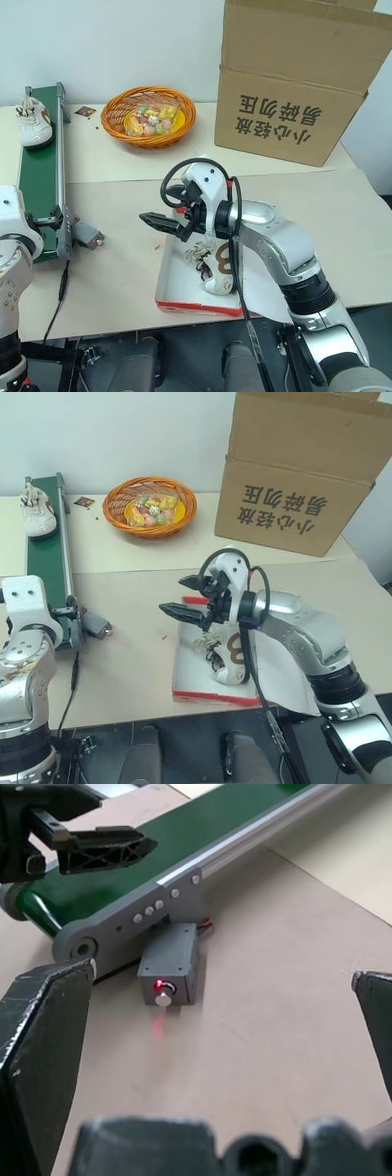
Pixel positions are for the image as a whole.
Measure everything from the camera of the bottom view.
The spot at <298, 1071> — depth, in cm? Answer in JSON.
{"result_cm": 27.4}
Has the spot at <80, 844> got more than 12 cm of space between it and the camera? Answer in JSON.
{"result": true}
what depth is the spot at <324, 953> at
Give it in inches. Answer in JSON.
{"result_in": 13.5}
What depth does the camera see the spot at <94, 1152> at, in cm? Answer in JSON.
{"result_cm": 4.7}
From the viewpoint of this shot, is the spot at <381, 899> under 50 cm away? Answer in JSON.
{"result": true}
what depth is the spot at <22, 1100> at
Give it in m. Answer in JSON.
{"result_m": 0.062}
